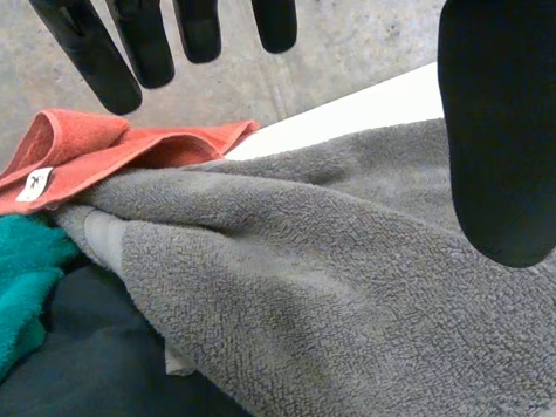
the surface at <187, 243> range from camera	11.4 inches
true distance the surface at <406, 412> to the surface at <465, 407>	0.9 inches
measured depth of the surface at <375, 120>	22.4 inches
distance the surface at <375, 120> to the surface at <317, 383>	16.7 inches
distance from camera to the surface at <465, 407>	7.4 inches
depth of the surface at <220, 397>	9.1 inches
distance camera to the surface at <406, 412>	7.4 inches
